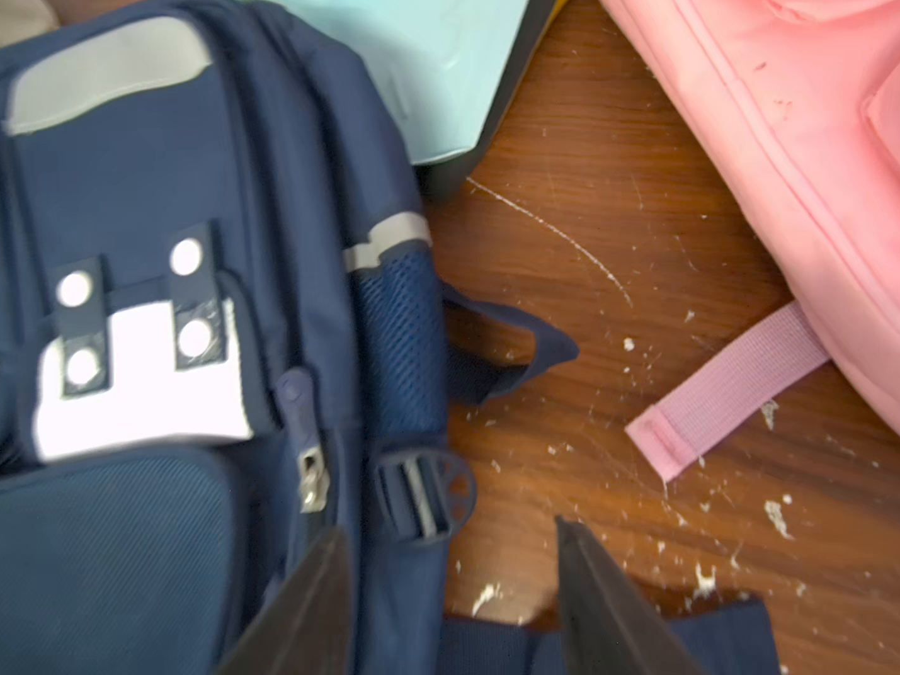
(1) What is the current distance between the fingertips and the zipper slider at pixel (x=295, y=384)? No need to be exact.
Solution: around 0.07 m
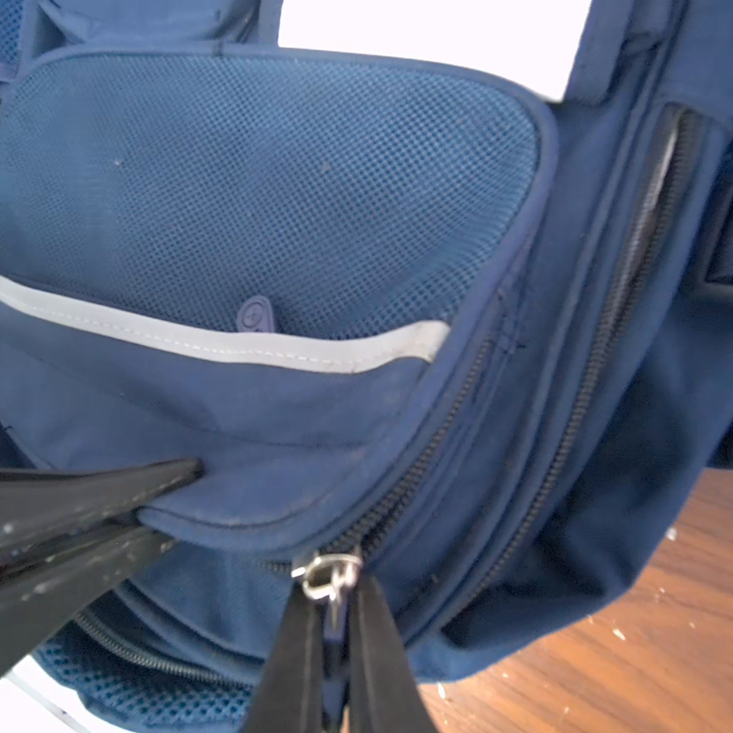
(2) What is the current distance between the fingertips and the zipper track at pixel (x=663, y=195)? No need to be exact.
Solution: around 0.14 m
